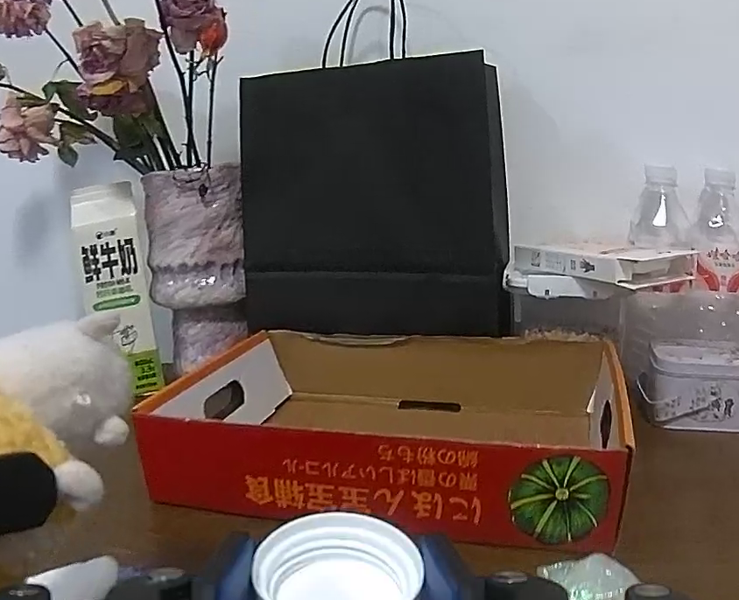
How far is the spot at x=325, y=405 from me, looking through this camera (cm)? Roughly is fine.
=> 62 cm
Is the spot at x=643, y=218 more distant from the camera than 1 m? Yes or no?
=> no
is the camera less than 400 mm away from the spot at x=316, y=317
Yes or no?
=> no
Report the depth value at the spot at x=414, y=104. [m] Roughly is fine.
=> 0.57 m
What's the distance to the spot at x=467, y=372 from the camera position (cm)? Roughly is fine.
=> 59 cm
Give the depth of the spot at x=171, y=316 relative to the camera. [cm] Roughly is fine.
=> 73 cm
